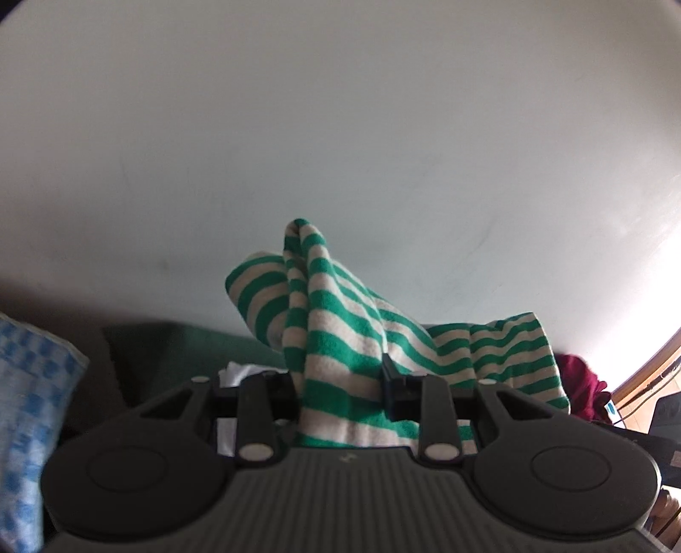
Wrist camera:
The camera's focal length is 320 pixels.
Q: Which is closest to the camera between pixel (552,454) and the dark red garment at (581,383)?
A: Depth-wise, of pixel (552,454) and the dark red garment at (581,383), the nearer is pixel (552,454).
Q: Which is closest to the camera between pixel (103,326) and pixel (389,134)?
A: Depth-wise, of pixel (103,326) and pixel (389,134), the nearer is pixel (389,134).
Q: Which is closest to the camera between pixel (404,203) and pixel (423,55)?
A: Depth-wise, of pixel (404,203) and pixel (423,55), the nearer is pixel (423,55).
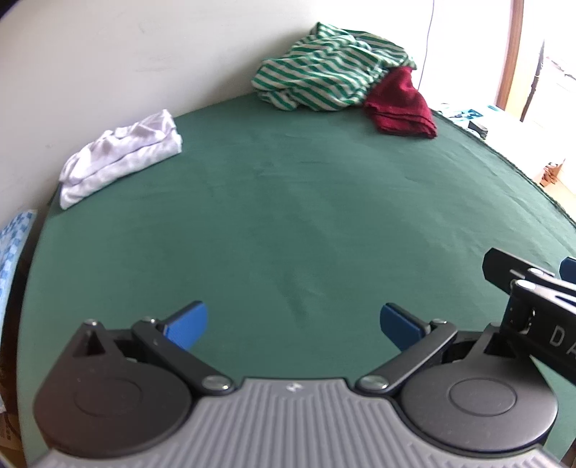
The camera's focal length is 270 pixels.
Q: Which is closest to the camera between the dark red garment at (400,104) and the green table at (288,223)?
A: Depth-wise, of the dark red garment at (400,104) and the green table at (288,223), the nearer is the green table.
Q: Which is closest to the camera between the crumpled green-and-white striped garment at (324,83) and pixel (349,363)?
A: Depth-wise, of the crumpled green-and-white striped garment at (324,83) and pixel (349,363), the nearer is pixel (349,363).
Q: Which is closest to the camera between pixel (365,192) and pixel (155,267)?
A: Depth-wise, of pixel (365,192) and pixel (155,267), the nearer is pixel (155,267).
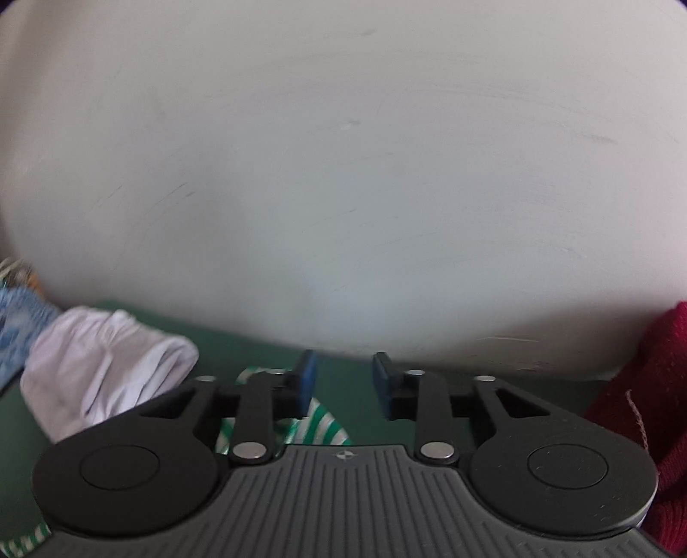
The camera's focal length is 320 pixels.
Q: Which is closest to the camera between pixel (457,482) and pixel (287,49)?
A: Depth-wise, of pixel (457,482) and pixel (287,49), the nearer is pixel (457,482).
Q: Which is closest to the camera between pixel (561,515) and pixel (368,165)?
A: Depth-wise, of pixel (561,515) and pixel (368,165), the nearer is pixel (561,515).
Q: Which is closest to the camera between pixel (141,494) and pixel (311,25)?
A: Depth-wise, of pixel (141,494) and pixel (311,25), the nearer is pixel (141,494).
